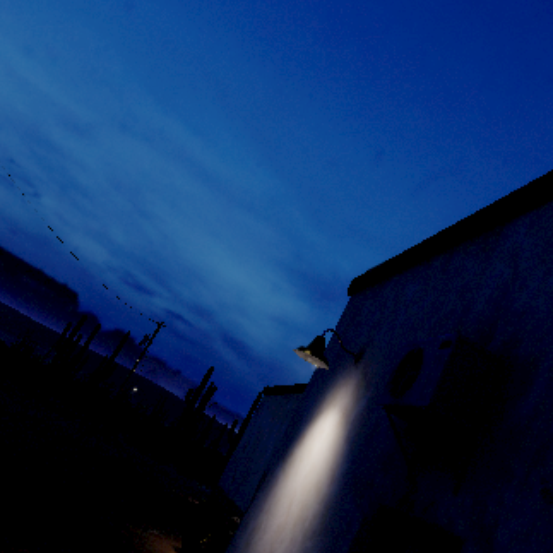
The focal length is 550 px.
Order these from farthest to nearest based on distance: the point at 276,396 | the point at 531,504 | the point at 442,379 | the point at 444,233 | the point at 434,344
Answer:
the point at 276,396 > the point at 444,233 > the point at 434,344 > the point at 442,379 > the point at 531,504

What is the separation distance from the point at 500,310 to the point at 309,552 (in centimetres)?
272

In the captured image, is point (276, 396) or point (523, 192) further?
point (276, 396)

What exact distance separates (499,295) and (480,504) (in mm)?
1686

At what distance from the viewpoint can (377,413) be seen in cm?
511

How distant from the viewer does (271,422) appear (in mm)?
15716

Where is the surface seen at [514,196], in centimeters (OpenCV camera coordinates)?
(211, -70, 468)

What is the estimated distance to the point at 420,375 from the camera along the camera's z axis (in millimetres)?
3703

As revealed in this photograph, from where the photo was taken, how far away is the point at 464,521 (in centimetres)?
315

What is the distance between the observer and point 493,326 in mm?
4011

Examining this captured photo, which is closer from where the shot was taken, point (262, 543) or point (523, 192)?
point (523, 192)

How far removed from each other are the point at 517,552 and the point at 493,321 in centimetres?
179

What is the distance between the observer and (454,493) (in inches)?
132

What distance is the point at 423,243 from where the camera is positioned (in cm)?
625

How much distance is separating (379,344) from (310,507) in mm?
1838

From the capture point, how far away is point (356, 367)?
6349mm

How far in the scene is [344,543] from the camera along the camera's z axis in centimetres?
434

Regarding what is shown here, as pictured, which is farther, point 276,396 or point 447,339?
point 276,396

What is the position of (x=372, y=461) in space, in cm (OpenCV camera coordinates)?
(85, 159, 467)

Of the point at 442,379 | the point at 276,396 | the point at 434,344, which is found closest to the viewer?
the point at 442,379

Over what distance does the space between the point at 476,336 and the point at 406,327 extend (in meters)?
1.44

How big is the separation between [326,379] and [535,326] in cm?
396

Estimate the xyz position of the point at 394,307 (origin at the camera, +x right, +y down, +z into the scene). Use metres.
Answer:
(1.40, 0.36, 6.27)
